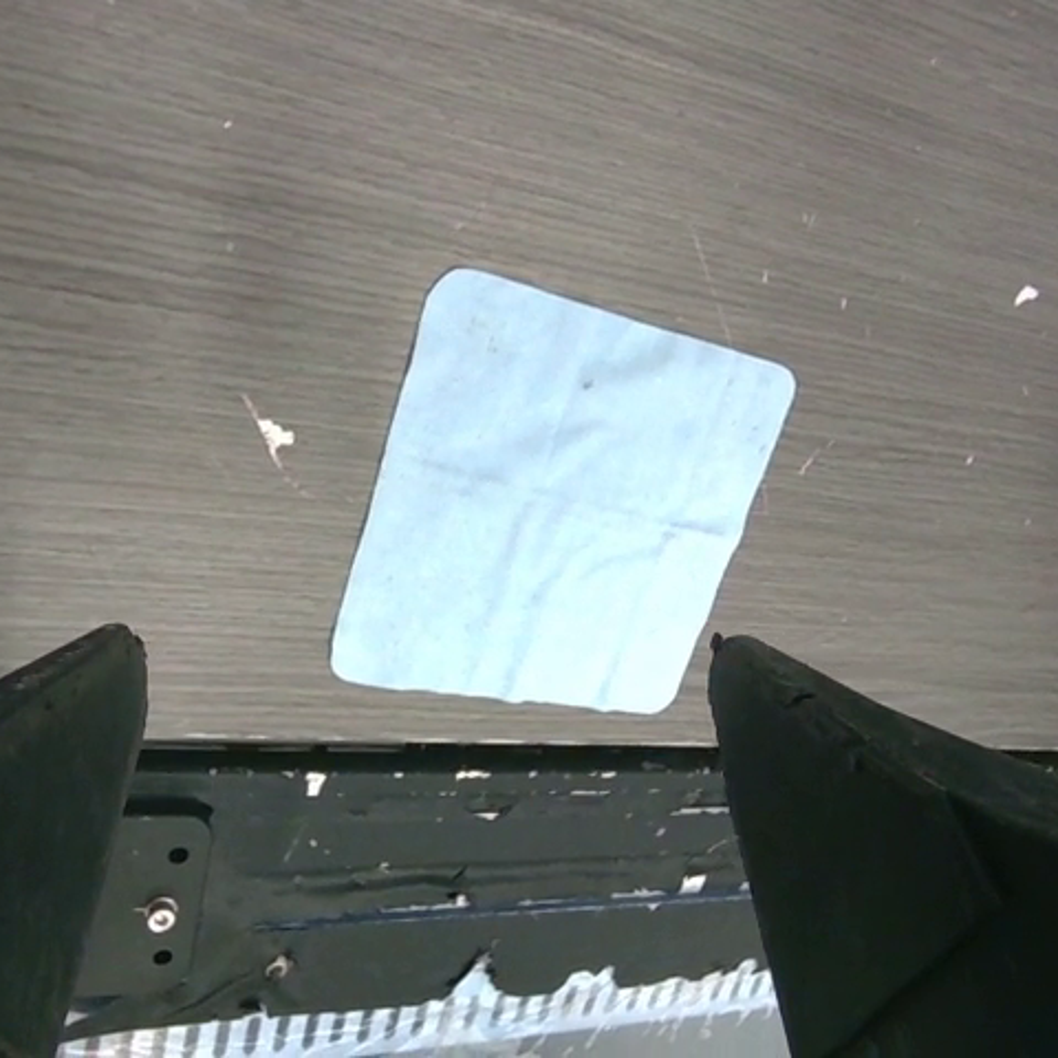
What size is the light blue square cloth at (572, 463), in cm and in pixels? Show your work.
Real span ≈ 13.4 cm
Opposite edges: (499, 698), (619, 315)
Apparent span = sqrt((619 - 499)^2 + (698 - 315)^2) = 401 px
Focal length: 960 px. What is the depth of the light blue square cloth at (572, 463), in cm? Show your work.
Distance from the camera = focal length * real span / apparent span = 960 * 13.4 / 401 = 32.1 cm
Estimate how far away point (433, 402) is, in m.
0.29
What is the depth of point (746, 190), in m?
0.30
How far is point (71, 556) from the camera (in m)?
0.27
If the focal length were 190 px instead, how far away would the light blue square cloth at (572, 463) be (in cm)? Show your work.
Distance from the camera = focal length * real span / apparent span = 190 * 13.4 / 401 = 6.3 cm
